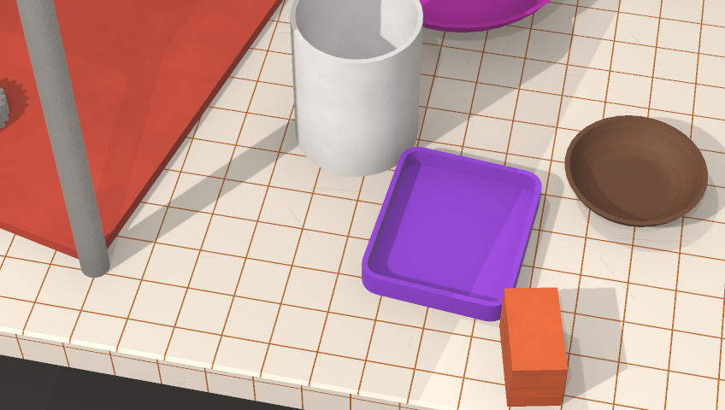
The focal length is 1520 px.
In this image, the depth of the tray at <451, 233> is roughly 35.3 inches.
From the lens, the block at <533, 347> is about 31.8 inches away.
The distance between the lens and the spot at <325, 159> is 36.3 inches.
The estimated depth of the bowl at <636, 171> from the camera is 36.4 inches.
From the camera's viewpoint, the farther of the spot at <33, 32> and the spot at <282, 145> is the spot at <282, 145>.
